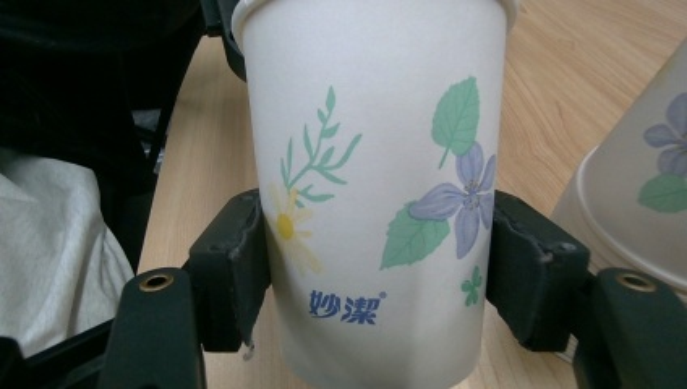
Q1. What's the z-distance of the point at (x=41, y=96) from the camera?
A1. It's roughly 31.3 cm from the lens.

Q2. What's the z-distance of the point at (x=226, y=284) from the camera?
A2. It's roughly 6.7 cm from the lens.

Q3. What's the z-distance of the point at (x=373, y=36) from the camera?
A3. It's roughly 6.0 cm from the lens.

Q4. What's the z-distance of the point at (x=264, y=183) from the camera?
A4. It's roughly 7.9 cm from the lens.

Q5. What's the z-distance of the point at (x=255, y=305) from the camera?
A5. It's roughly 7.9 cm from the lens.

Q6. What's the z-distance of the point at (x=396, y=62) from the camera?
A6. It's roughly 6.1 cm from the lens.

